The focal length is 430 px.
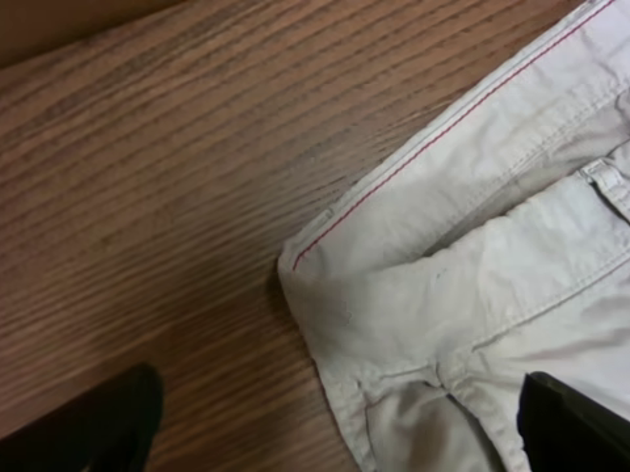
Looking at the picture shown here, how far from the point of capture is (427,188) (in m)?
0.17

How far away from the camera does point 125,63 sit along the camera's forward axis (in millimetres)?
176

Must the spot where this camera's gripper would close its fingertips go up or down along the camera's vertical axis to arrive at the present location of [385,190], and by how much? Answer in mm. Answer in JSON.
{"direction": "up", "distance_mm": 52}

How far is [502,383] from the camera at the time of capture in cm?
15.7

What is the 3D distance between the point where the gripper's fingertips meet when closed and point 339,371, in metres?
0.07

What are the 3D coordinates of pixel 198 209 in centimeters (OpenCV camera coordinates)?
(-4.5, -1.0, 16.8)

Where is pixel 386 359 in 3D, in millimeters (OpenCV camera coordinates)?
(27, 47, 160)

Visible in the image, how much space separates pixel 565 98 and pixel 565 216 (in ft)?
0.17

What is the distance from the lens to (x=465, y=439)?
0.502 feet

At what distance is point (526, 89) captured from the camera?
17.4 cm

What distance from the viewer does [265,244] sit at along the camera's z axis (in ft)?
0.55

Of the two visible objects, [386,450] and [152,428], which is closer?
[152,428]

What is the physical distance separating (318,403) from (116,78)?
0.493ft

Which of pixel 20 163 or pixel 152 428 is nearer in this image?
pixel 152 428

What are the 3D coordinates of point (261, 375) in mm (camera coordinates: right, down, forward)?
(-19, 52, 160)

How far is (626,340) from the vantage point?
0.16 meters

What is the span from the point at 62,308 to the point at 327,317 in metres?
0.10

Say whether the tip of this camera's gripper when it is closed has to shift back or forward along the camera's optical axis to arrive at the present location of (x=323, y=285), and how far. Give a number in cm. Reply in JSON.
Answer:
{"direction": "forward", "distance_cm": 6.9}

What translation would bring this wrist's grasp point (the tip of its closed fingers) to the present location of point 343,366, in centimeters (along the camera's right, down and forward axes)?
(0.5, 1.5, 6.5)

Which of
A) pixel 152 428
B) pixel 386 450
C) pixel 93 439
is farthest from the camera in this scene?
pixel 386 450

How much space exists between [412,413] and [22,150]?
18.0 cm

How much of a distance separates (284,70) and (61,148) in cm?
9.3

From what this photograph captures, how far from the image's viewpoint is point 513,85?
0.17 metres

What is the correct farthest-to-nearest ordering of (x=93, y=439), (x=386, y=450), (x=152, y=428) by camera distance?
(x=386, y=450) > (x=152, y=428) > (x=93, y=439)

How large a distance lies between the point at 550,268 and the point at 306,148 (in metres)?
0.11

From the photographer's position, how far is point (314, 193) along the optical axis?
169mm

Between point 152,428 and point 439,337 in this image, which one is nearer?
point 152,428
